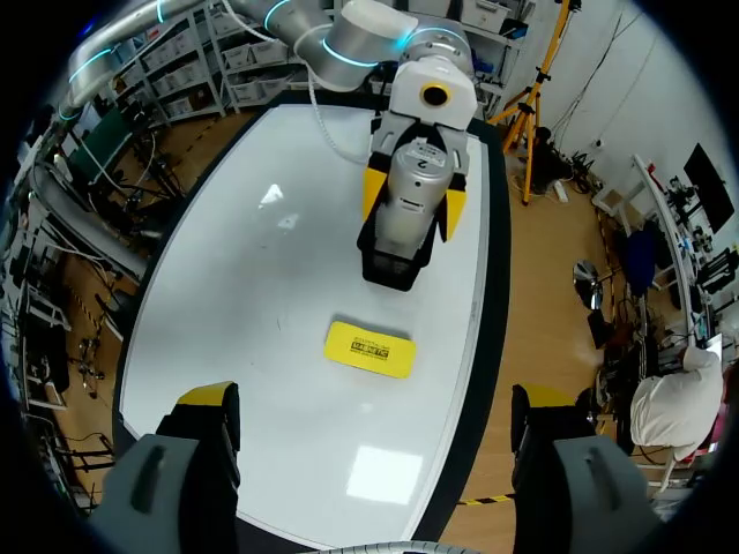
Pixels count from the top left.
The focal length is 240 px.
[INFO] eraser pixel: column 368, row 347
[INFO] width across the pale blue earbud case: Not in this picture
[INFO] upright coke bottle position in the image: No upright coke bottle visible
